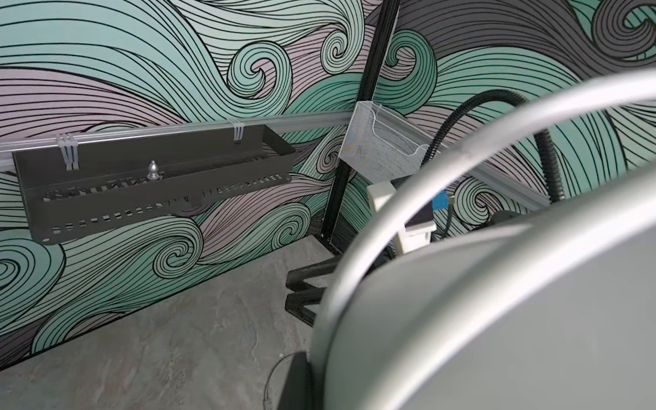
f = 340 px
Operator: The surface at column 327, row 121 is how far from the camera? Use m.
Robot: Approximately 0.849 metres.
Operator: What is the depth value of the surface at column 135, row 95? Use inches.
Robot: Approximately 20.9 inches.
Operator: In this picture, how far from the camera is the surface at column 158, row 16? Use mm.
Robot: Approximately 490 millimetres.
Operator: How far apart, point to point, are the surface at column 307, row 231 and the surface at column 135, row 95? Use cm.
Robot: Approximately 65.8 centimetres.
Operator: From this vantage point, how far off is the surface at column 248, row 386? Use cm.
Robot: Approximately 68.5 centimetres.
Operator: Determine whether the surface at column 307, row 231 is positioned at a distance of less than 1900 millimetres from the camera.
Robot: Yes.
